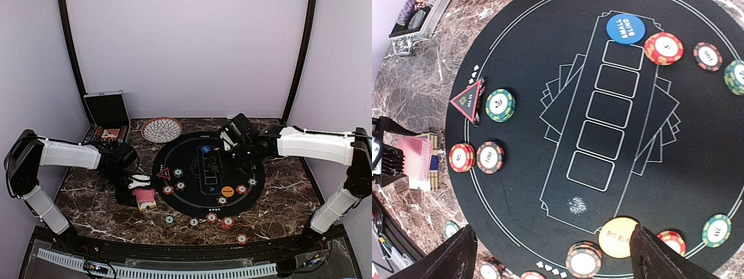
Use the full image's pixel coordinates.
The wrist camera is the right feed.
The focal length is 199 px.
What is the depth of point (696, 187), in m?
0.173
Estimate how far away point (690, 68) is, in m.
0.185
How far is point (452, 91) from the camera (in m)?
0.286
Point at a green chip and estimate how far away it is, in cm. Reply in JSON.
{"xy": [500, 104], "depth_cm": 24.2}
